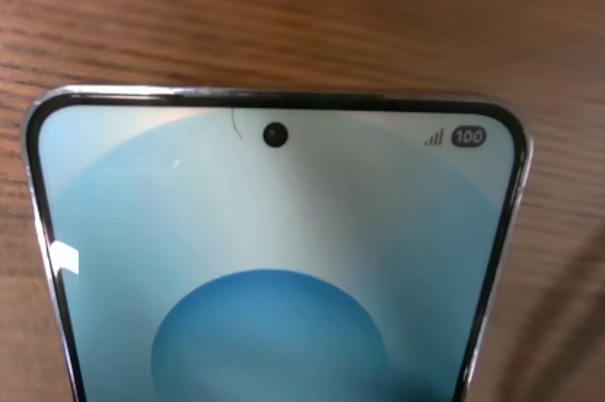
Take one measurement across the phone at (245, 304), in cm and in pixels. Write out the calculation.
Real size ≈ 7.2 cm
Endpoints: (54, 304), (489, 304)
Size in pixels = 489 - 54 = 435 px
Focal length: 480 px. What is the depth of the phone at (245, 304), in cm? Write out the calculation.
Distance = focal length × real size / size in pixels = 480 × 7.2 / 435 = 7.9 cm
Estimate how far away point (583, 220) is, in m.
0.122
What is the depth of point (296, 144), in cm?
6.7
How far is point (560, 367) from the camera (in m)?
0.143
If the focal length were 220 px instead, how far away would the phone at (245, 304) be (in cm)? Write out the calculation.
Distance = focal length × real size / size in pixels = 220 × 7.2 / 435 = 3.6 cm
